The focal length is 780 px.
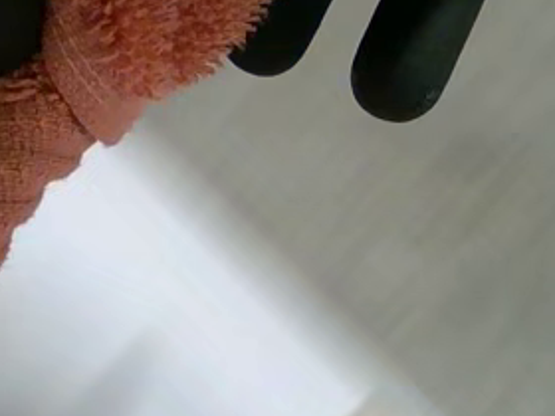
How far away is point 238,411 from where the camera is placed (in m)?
0.414

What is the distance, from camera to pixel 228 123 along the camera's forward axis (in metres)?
0.567

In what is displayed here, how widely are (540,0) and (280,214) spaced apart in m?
0.224

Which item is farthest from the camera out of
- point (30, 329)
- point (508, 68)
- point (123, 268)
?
point (508, 68)

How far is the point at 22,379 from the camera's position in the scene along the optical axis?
0.994 feet

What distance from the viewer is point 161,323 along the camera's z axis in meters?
0.415

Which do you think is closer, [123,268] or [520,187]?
[123,268]

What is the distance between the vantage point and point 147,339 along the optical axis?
0.393 meters

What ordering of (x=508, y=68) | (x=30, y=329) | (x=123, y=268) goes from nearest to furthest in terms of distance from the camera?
(x=30, y=329), (x=123, y=268), (x=508, y=68)

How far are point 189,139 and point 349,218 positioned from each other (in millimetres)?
128

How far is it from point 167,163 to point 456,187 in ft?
0.668

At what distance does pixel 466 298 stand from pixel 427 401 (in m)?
0.081

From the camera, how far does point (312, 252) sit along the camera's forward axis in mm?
581

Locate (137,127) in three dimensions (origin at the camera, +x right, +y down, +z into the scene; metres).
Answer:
(-0.105, -0.060, 0.577)

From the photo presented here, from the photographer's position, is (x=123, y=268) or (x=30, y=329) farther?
(x=123, y=268)

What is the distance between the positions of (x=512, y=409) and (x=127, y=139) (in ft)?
1.068

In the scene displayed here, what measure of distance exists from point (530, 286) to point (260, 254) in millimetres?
181

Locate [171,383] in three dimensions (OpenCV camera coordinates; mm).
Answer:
(-51, 82, 382)

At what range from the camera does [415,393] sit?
59.4 cm

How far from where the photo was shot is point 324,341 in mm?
578

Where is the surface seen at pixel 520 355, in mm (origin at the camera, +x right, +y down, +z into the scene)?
(160, 96, 574)

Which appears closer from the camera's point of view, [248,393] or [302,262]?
[248,393]

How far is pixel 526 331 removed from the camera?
56.9cm
